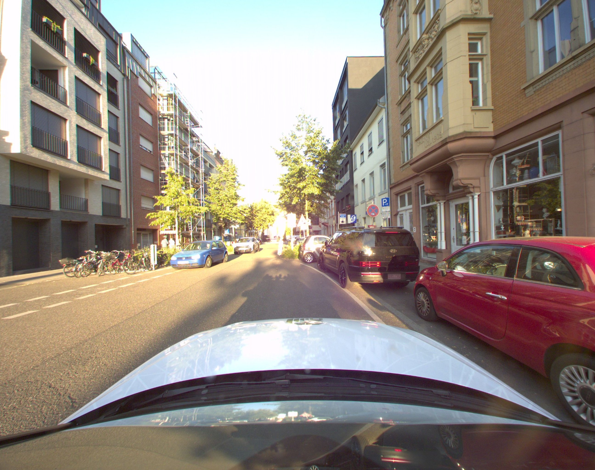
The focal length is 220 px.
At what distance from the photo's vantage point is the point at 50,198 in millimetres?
12620

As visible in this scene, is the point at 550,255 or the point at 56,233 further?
the point at 56,233

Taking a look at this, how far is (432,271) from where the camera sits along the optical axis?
386 cm

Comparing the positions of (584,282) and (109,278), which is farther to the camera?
(109,278)

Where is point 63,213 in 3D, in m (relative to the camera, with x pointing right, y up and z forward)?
(-14.15, 1.19, 13.21)

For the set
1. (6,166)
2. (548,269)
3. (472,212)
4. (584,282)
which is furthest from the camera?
(6,166)

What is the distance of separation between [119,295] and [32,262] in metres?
11.2

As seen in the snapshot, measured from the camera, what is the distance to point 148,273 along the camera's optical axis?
34.2 ft

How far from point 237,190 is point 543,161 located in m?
23.6

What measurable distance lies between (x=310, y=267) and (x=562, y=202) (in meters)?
7.92

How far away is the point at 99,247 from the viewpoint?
17169mm

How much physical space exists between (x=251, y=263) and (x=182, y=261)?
3533 millimetres

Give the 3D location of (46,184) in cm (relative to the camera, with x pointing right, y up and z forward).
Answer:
(-1429, 270, 1249)

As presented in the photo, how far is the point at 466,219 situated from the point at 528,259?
7.82 m

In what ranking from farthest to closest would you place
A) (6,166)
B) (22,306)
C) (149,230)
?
(149,230), (6,166), (22,306)

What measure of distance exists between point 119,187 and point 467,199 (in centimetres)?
2276

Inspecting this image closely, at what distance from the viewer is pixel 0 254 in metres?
10.4

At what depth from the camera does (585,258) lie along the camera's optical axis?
1.93m

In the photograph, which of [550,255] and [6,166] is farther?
[6,166]

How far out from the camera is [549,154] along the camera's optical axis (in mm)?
6058

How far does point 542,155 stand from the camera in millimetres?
6159

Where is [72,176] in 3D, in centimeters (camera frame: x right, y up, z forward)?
(-1456, 361, 1416)

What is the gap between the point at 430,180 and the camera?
9.03 m
